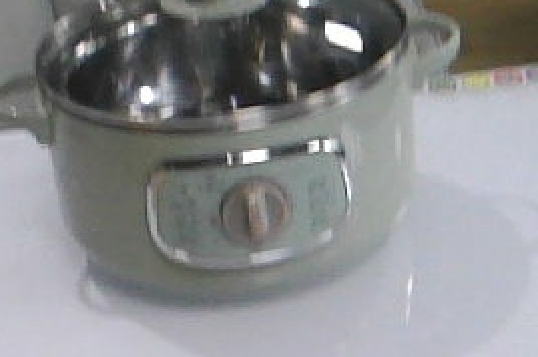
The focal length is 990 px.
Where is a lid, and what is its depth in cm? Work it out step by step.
Location: (231, 47)
Endpoints: (42, 44), (405, 27)
Apparent span = sqrt((405 - 42)**2 + (44 - 27)**2) = 363 px
True span ~ 23.4 cm
Depth = focal length * true span / apparent span = 990 * 23.4 / 363 = 63.8 cm
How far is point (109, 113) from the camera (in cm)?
56.8
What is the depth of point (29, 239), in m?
0.72
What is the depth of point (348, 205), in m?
0.59
